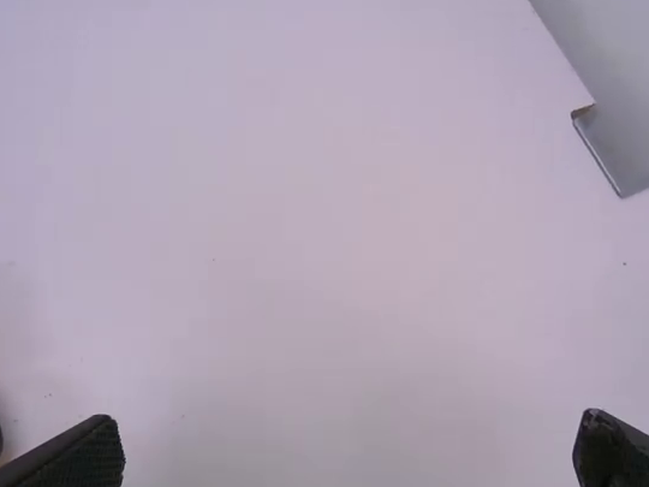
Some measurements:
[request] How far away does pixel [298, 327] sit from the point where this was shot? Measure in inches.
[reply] 8.2 in
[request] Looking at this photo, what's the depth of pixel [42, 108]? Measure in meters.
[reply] 0.219 m
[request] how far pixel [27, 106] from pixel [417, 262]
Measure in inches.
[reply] 7.6 in
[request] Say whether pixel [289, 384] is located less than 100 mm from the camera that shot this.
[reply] no
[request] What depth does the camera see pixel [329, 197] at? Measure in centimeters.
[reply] 23.6 cm
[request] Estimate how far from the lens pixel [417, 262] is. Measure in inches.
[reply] 9.2 in
